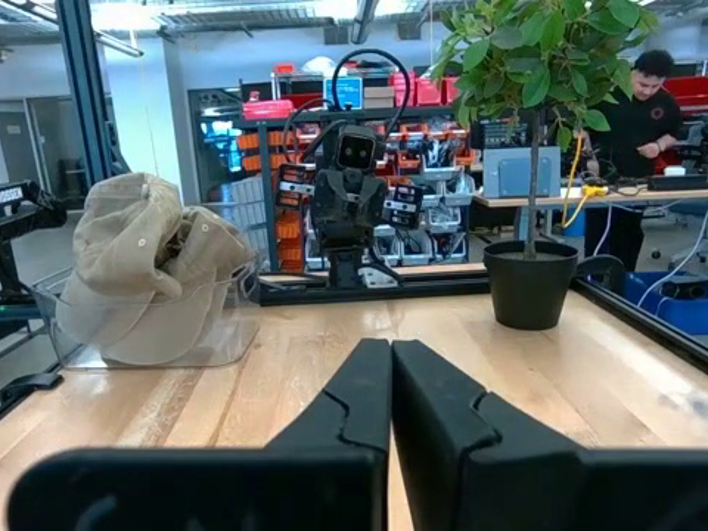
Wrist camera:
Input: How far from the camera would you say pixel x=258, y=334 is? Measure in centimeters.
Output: Roughly 66.0 cm.
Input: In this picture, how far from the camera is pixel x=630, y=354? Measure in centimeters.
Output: Approximately 55.1 cm.
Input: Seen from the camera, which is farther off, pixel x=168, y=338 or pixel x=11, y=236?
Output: Probably pixel x=11, y=236.
